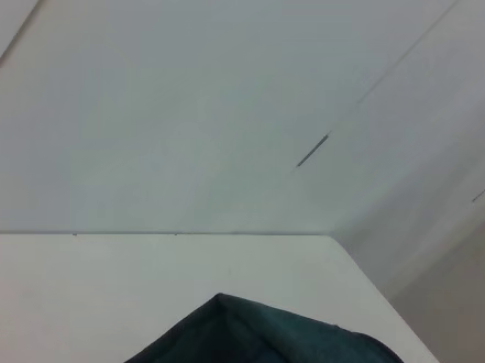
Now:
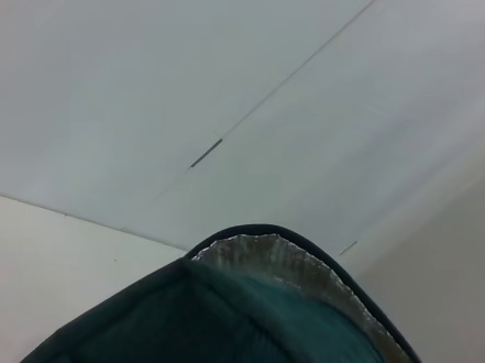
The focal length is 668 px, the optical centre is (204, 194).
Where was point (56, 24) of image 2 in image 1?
[141, 84]
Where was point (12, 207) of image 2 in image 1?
[122, 239]
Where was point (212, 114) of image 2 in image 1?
[315, 117]
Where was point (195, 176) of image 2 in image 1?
[302, 172]
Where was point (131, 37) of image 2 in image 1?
[219, 75]
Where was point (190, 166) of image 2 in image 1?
[296, 165]
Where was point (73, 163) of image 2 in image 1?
[175, 190]
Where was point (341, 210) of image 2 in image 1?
[468, 164]
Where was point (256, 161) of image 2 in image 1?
[368, 144]
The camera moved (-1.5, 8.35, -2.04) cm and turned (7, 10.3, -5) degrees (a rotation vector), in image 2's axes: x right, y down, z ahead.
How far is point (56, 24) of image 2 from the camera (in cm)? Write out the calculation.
In image 1: (141, 84)
Lens distortion: small
Corrected for the turn = (141, 84) rotated by (-7, -10.3, 5) degrees = (25, 154)
Shift in y = 154 - 24 = 130 px
Pixels from centre = 154 - 194 = -40 px
Depth = (focal length · move down - pixels from centre · move ahead) / shift = (668 · 8.35 - (-40) · (-2.04)) / 130 = (5577.8 - 81.6) / 130 = 5496.2 / 130 = 42.3 cm
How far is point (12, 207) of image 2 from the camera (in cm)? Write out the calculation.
In image 1: (122, 239)
Lens distortion: small
Corrected for the turn = (122, 239) rotated by (-7, -10.3, 5) degrees = (-14, 312)
Shift in y = 312 - 207 = 105 px
Pixels from centre = 312 - 194 = 118 px
Depth = (focal length · move down - pixels from centre · move ahead) / shift = (668 · 8.35 - 118 · (-2.04)) / 105 = (5577.8 - (-240.72)) / 105 = 5818.52 / 105 = 55.4 cm
